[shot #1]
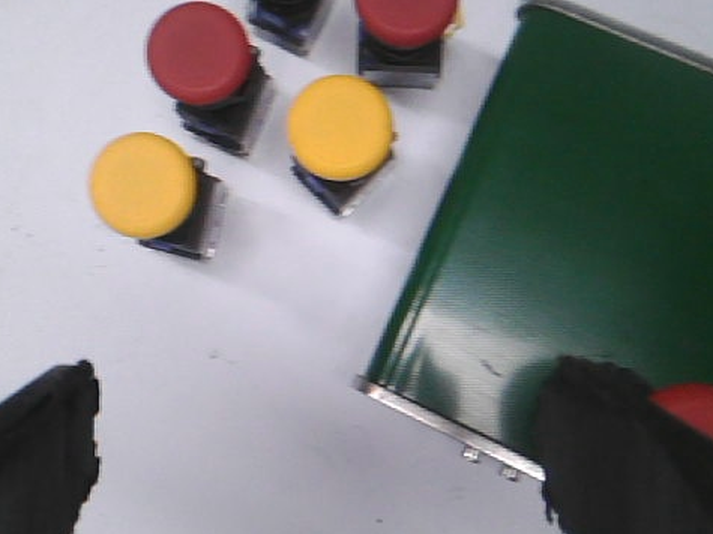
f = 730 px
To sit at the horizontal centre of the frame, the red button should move right.
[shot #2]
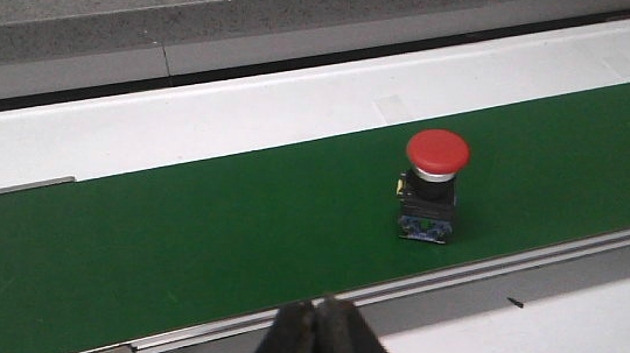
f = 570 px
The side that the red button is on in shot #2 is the right.
